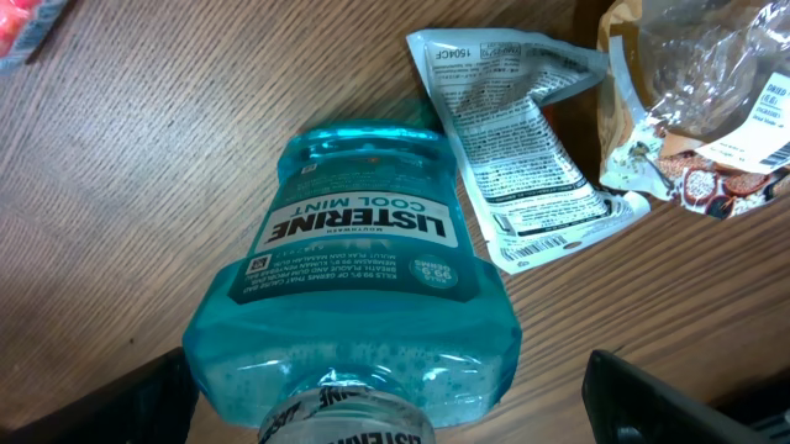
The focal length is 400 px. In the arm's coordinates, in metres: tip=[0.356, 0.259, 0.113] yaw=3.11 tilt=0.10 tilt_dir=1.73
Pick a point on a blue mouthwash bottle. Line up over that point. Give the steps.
Blue mouthwash bottle: at (352, 337)
Spot straight below the gripper: (388, 165)
Error right in the picture: about -0.007 m
Error up in the picture: about 0.021 m (measured parallel to the ground, though from here the point appears below the landing spot)
Picture right, in the arm's axes = (cos(yaw), sin(yaw)) = (cos(3.11), sin(3.11)) = (-1.000, 0.032)
Picture up, in the arm's axes = (-sin(yaw), cos(yaw)) = (-0.032, -1.000)
Move = error right * picture right + error up * picture up = -0.007 * (-1.000, 0.032) + 0.021 * (-0.032, -1.000) = (0.006, -0.021) m
Target = tip + move = (0.356, 0.259) + (0.006, -0.021) = (0.362, 0.238) m
Distance to move = sqrt(0.006^2 + (-0.021)^2) = 0.022 m
Lined up before moving (within 0.02 m)? 0.022 >= 0.02, so no
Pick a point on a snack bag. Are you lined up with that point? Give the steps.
Snack bag: at (498, 73)
Spot straight below the gripper: (388, 165)
Error right in the picture: about 0.043 m
Error up in the picture: about 0.048 m
Picture right, in the arm's axes = (cos(yaw), sin(yaw)) = (cos(3.11), sin(3.11)) = (-1.000, 0.032)
Picture up, in the arm's axes = (-sin(yaw), cos(yaw)) = (-0.032, -1.000)
Move = error right * picture right + error up * picture up = 0.043 * (-1.000, 0.032) + 0.048 * (-0.032, -1.000) = (-0.045, -0.047) m
Target = tip + move = (0.356, 0.259) + (-0.045, -0.047) = (0.311, 0.212) m
Distance to move = sqrt((-0.045)^2 + (-0.047)^2) = 0.065 m
Lined up (within 0.02 m)? 0.065 >= 0.02, so no
